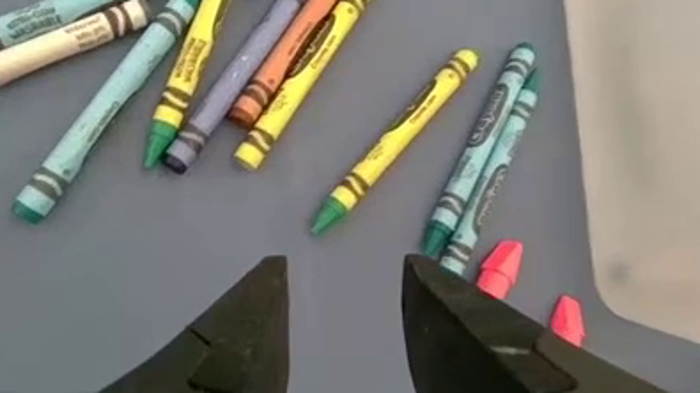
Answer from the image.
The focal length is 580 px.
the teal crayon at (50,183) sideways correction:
7.9 cm to the left
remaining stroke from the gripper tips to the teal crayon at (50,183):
5.6 cm
